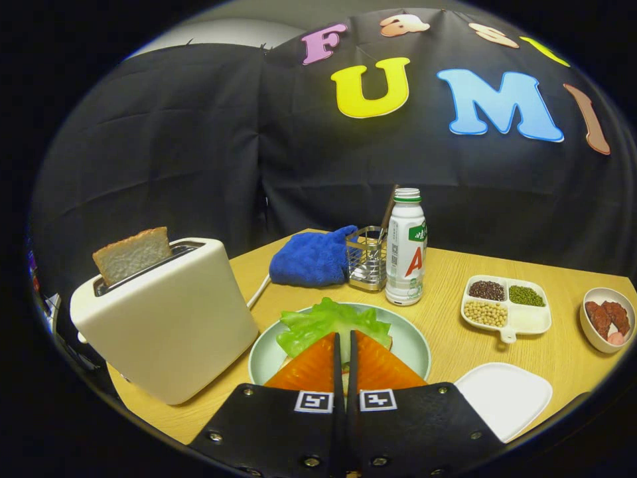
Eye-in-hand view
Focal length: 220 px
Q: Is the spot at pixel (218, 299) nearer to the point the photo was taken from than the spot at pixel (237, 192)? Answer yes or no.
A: Yes
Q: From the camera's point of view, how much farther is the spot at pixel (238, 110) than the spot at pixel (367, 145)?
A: Roughly 19.0 centimeters.
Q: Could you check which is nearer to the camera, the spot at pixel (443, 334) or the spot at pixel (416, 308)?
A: The spot at pixel (443, 334) is closer to the camera.
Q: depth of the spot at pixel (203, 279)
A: It's 19.9 centimeters away.
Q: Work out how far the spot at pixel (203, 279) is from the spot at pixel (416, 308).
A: Looks like 29.6 centimeters.
